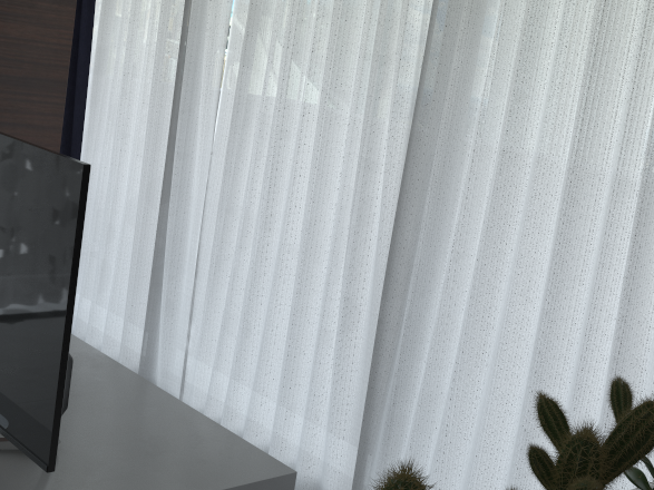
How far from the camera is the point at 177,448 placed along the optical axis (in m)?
2.70

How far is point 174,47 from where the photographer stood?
4.29m

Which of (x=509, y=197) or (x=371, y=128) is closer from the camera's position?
(x=509, y=197)

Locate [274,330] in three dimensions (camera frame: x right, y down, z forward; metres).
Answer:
(-0.20, 0.32, 3.79)

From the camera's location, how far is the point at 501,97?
2.98 meters

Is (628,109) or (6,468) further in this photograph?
(628,109)

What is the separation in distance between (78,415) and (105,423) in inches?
3.4

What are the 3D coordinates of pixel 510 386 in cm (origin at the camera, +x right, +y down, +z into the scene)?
(56, 43, 296)

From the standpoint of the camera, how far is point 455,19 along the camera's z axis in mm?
3089

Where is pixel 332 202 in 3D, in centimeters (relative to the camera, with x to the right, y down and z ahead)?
(2, -16, 359)

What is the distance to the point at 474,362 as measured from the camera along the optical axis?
3.04 metres

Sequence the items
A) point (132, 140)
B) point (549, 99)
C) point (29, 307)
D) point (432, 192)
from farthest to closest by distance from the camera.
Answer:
point (132, 140) > point (432, 192) > point (549, 99) > point (29, 307)

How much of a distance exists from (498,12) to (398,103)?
48cm

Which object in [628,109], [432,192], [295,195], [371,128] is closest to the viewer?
[628,109]

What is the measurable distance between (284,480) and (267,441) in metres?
1.27

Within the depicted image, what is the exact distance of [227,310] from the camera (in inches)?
157

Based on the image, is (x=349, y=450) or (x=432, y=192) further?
(x=349, y=450)

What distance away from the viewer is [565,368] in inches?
111

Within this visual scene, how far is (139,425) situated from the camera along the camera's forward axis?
2809 mm

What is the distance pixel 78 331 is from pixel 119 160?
898 millimetres

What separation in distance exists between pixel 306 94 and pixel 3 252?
1.51 m

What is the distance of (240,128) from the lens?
388cm

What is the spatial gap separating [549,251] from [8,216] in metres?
1.50
